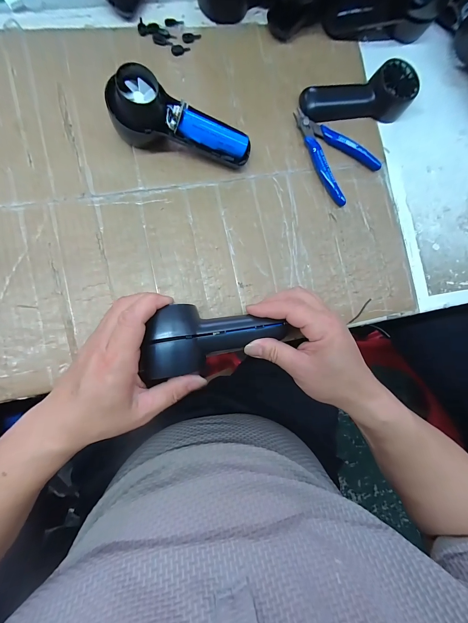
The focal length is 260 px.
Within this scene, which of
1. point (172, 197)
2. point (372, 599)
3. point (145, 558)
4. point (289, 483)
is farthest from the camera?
point (172, 197)

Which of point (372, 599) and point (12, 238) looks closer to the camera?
point (372, 599)

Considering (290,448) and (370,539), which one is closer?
(370,539)

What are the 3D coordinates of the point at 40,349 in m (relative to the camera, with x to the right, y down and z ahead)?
(-0.196, 0.039, 0.266)

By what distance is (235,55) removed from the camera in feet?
1.059

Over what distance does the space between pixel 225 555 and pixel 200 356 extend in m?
0.153

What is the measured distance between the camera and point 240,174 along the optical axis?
12.36 inches

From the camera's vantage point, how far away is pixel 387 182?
34.5cm

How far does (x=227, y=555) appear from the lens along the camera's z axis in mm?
199

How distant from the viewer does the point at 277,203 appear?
32.0 cm

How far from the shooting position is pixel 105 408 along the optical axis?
0.213 metres

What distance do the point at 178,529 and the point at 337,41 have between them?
59.0 centimetres

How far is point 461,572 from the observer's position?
8.70 inches

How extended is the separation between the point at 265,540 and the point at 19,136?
1.467 feet

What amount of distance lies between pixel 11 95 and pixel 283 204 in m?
0.316

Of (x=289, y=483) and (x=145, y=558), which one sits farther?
(x=289, y=483)

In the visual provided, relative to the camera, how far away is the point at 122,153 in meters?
0.293

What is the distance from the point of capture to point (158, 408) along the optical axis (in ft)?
0.759

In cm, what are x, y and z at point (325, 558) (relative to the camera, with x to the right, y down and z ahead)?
(6.8, 18.5, 19.6)

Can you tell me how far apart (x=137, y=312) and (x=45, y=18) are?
36.1 centimetres

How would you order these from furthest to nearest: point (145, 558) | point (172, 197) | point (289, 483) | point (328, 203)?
point (328, 203)
point (172, 197)
point (289, 483)
point (145, 558)

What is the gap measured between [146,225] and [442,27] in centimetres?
49.8

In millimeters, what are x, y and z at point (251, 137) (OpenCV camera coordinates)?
(22, -213, 320)
